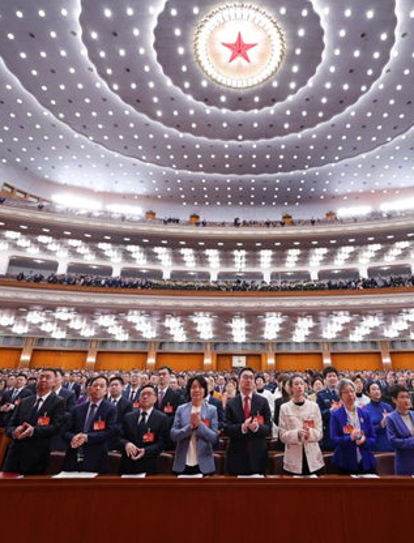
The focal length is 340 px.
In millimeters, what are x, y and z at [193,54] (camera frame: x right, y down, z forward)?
(-568, -9983, 14806)

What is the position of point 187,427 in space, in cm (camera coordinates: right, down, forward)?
(-17, 149, 342)

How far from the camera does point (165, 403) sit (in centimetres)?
485

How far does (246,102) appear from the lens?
1705 centimetres

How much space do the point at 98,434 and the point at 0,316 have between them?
16794 millimetres

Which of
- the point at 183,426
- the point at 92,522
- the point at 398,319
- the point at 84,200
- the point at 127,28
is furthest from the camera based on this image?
the point at 84,200

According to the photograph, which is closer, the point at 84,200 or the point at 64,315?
the point at 64,315

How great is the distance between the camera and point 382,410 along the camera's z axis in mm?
4383

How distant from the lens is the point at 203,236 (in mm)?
20458

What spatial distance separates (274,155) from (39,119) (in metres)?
13.5

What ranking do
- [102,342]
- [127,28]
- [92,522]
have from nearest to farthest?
[92,522] < [127,28] < [102,342]

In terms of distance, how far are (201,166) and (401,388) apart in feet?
66.3

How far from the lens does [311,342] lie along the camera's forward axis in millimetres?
19217

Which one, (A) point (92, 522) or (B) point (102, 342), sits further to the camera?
(B) point (102, 342)

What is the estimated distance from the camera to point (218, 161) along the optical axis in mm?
21299

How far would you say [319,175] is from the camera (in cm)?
2214

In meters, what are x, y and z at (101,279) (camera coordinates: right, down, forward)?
(-5.85, 0.38, 19.57)

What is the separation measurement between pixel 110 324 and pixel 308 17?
56.3 ft

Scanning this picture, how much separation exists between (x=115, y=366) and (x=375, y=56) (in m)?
20.1

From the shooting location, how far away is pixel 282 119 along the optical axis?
58.5 feet

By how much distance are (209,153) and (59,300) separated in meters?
11.9

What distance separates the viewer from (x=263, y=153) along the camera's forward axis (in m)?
20.4
